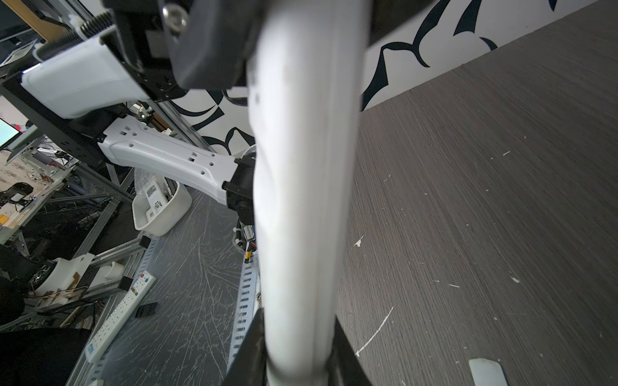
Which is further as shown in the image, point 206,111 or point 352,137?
point 206,111

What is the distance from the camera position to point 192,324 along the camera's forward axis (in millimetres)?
407

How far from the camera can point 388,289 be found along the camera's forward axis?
0.290 meters

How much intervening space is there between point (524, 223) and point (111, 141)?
56.2 centimetres

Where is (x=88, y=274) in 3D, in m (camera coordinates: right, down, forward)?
(-0.683, 0.249, 0.716)

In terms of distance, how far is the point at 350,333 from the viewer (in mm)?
282

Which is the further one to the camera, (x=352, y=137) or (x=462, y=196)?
(x=462, y=196)

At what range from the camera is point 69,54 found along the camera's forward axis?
0.744 feet

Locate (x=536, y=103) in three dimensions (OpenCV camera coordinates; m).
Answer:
(0.373, -0.132, 0.334)

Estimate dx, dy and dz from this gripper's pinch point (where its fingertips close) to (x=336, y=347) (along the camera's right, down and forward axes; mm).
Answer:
(14, -5, -26)

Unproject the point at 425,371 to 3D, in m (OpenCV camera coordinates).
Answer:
(0.140, 0.177, 0.230)

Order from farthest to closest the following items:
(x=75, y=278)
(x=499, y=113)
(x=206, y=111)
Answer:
(x=75, y=278)
(x=206, y=111)
(x=499, y=113)

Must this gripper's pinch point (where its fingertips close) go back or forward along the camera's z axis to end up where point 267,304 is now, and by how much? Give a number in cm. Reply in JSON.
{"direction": "back", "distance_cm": 3.5}

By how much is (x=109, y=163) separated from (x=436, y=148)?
21.40 inches

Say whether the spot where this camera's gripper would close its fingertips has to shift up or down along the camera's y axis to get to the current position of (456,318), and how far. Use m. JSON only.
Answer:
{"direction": "down", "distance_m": 0.080}

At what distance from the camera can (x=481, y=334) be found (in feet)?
0.742

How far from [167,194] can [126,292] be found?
27.0cm

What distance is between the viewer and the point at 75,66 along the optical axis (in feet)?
0.747

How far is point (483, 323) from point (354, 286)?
142 millimetres

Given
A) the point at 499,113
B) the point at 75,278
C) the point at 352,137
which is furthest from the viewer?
the point at 75,278

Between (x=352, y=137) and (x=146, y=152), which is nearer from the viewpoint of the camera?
(x=352, y=137)

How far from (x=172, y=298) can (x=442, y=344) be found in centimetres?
49.5

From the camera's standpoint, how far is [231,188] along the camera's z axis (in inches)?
12.93

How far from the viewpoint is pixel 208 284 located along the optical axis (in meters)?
0.444

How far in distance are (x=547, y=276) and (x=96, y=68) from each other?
512mm

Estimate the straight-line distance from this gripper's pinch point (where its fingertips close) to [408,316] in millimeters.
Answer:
237

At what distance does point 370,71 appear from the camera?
0.534 m
